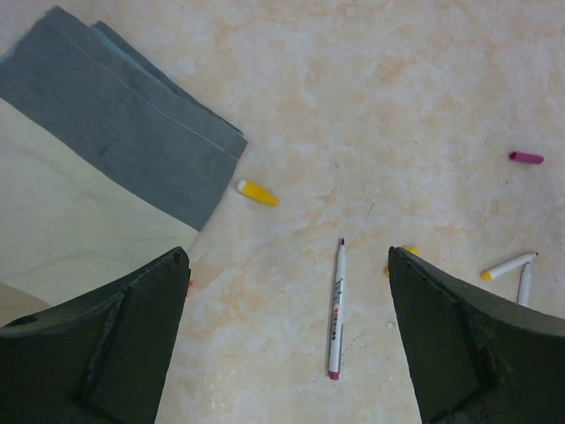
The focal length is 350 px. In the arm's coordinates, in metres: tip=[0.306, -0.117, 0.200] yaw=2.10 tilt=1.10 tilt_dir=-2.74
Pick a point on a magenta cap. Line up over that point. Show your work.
Magenta cap: at (534, 159)
Where the gripper would land: (244, 273)
Error right in the image ≈ 0.354 m
Error up in the image ≈ 0.143 m
Image right, in the arm's axes = (cos(yaw), sin(yaw)) = (cos(2.10), sin(2.10)) = (-0.505, 0.863)
Image up, in the arm's axes = (-sin(yaw), cos(yaw)) = (-0.863, -0.505)
Move = error right × image right + error up × image up = 0.354 × (-0.505, 0.863) + 0.143 × (-0.863, -0.505) = (-0.302, 0.233) m
Target = tip + move = (0.306, -0.117) + (-0.302, 0.233) = (0.004, 0.116) m
Distance to move = √((-0.302)² + 0.233²) = 0.381 m
Lined up before the move (within 0.02 m)? 0.381 ≥ 0.02, so no
